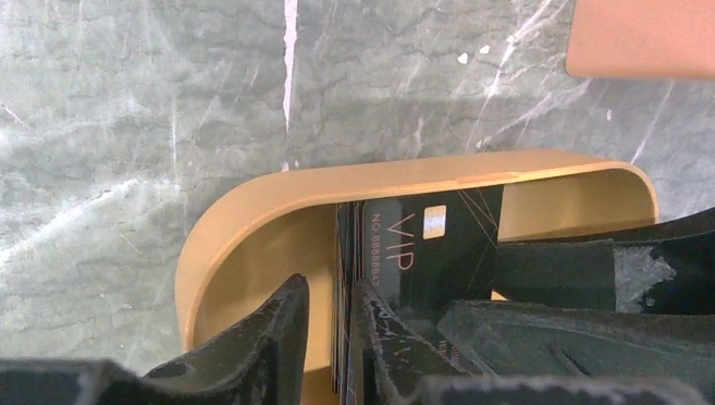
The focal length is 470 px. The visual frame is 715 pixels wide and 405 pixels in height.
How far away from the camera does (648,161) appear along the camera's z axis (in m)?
0.252

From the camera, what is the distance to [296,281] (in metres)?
0.132

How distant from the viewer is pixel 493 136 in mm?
200

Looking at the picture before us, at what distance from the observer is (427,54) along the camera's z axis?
0.578ft

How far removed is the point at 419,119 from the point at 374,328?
0.105 meters

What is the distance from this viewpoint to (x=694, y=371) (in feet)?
0.376

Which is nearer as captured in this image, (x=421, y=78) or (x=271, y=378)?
(x=271, y=378)

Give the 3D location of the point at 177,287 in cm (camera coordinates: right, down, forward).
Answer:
(-5.5, 2.6, 14.1)

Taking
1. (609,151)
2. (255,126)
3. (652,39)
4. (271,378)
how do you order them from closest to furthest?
(271,378)
(255,126)
(652,39)
(609,151)

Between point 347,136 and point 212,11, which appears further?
point 347,136

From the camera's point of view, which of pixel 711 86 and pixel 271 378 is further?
pixel 711 86

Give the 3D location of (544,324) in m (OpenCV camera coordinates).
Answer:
(0.054, 0.036, 0.136)

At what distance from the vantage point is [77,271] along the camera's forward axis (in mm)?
141

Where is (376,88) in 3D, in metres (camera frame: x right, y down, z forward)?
(0.007, -0.040, 0.171)

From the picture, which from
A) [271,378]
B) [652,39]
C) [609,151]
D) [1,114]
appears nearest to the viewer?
[271,378]

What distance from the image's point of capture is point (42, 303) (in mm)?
138

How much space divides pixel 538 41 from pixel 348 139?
0.093 m

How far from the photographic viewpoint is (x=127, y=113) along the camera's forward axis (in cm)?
13.7

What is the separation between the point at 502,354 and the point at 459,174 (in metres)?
0.058

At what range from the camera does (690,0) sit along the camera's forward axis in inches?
6.42

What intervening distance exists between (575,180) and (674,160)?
99mm

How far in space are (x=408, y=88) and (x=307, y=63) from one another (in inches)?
1.59

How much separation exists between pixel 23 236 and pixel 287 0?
4.16 inches
